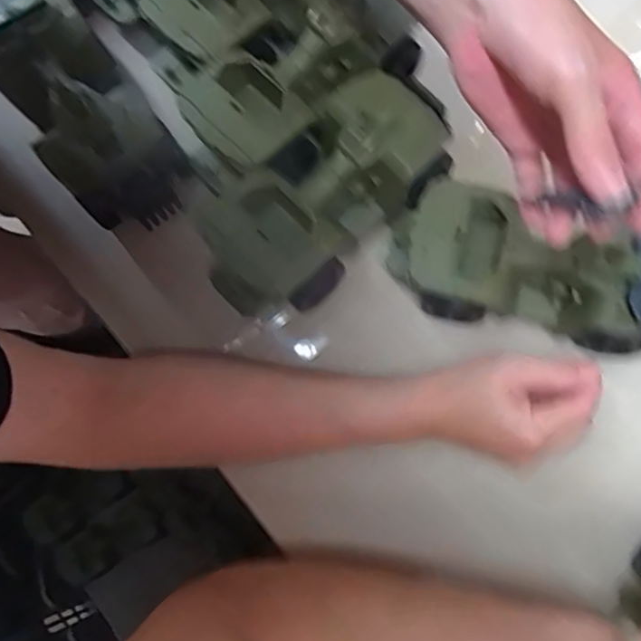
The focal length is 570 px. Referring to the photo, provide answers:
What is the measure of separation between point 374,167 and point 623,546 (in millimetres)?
309

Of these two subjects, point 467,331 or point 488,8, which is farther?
point 467,331

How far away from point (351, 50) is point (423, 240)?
0.493 feet

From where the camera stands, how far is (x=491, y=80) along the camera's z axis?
0.920ft

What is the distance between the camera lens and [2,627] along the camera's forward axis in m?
0.85

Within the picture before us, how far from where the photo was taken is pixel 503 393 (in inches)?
13.55

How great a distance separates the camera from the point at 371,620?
0.27m

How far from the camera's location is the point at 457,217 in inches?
14.50

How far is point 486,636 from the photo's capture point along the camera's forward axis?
0.850ft

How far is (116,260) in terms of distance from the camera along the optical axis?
464 millimetres

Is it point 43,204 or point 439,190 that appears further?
point 43,204

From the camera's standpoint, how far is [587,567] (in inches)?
13.91

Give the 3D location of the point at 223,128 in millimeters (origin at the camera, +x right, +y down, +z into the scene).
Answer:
(-61, -126, 407)

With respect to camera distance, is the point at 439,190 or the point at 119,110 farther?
the point at 119,110

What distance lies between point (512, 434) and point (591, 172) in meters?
0.16

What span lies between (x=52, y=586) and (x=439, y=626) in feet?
3.07

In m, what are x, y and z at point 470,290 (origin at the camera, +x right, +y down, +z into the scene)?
(0.097, -0.019, 0.360)

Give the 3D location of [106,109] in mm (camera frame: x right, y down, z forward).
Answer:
(-137, -136, 415)

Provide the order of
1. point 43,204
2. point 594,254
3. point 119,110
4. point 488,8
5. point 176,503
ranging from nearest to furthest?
1. point 488,8
2. point 594,254
3. point 119,110
4. point 43,204
5. point 176,503

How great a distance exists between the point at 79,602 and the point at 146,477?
0.791ft

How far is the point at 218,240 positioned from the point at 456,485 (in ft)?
0.77

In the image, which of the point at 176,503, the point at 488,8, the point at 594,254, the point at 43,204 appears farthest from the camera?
the point at 176,503

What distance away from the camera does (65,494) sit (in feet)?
3.34
